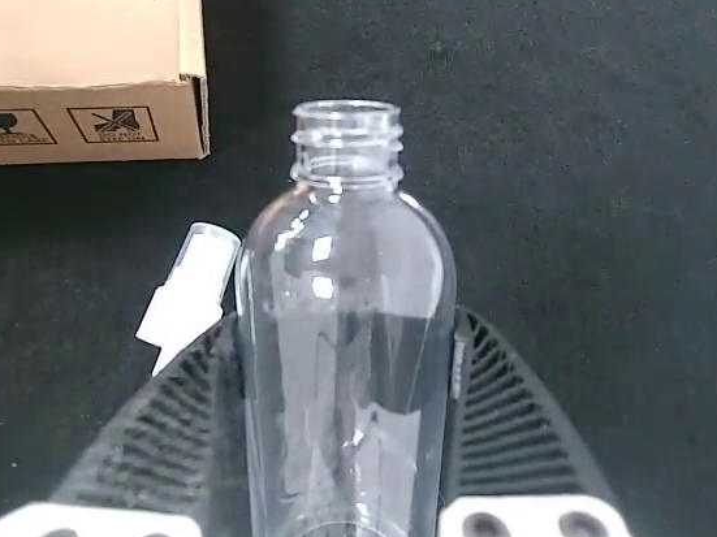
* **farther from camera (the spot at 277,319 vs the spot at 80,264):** spot at 80,264
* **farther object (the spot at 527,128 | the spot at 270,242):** spot at 527,128
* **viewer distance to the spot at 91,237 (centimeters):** 20.0
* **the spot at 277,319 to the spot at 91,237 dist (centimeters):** 10.1
